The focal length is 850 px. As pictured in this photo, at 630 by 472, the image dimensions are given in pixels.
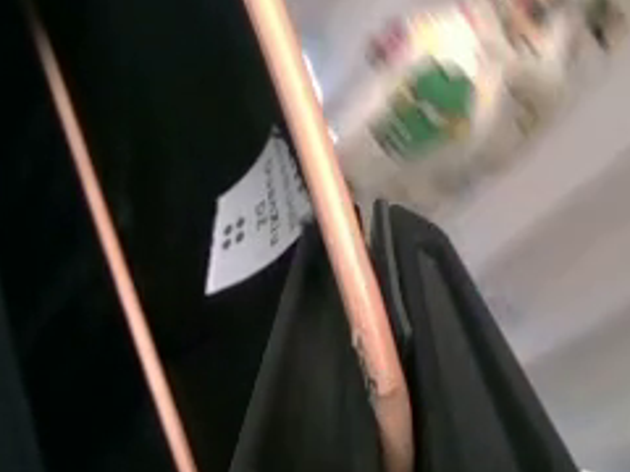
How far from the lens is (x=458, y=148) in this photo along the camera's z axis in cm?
39.6

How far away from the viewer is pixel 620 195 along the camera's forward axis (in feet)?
4.336

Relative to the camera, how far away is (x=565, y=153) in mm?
1367

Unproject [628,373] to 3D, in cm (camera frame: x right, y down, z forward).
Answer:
(52.4, 23.1, 142.9)

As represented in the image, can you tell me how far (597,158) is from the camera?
1.327m

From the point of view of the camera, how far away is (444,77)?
1.232 ft

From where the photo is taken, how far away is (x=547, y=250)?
1469 mm

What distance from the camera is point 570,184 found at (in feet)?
4.533

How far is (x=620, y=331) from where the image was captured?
141.1 cm

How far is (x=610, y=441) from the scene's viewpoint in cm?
151.0
